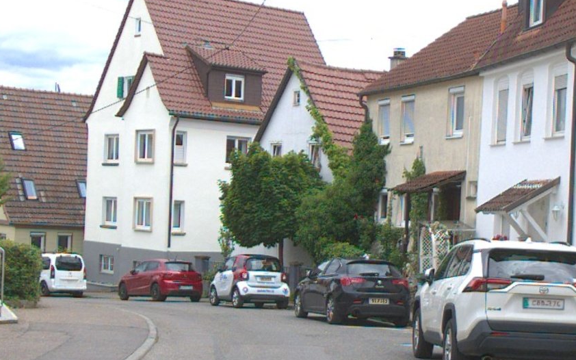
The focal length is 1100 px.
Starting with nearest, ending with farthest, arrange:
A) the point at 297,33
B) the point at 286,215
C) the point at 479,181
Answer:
the point at 479,181 → the point at 286,215 → the point at 297,33

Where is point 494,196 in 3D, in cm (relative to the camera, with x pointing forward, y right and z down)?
(2811, 528, 39)

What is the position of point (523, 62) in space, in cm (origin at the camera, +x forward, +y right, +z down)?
(2619, 558, -264)

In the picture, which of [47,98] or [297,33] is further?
[47,98]

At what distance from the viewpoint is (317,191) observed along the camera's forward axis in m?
38.2

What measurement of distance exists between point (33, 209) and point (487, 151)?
111 ft

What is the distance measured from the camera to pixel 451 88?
30791 millimetres

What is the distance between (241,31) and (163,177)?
9574 mm

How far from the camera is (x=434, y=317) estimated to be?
14822 mm

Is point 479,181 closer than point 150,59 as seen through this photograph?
Yes

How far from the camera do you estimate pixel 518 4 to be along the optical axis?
34.6 meters

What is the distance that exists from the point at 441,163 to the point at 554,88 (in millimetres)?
6468

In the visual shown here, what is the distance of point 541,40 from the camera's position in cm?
2572

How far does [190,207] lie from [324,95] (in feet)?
33.2

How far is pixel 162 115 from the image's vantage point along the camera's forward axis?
158 feet

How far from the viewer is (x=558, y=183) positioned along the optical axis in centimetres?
2417

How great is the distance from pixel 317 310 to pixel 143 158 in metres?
25.3

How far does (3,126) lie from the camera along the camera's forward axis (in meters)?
58.9

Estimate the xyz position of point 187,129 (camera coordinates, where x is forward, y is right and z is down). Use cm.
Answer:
(4811, -437, -206)

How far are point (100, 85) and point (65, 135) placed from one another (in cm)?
809

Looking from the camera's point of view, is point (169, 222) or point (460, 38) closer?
point (460, 38)

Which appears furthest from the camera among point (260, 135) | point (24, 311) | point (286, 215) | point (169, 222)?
point (169, 222)

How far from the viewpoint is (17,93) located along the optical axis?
60759mm
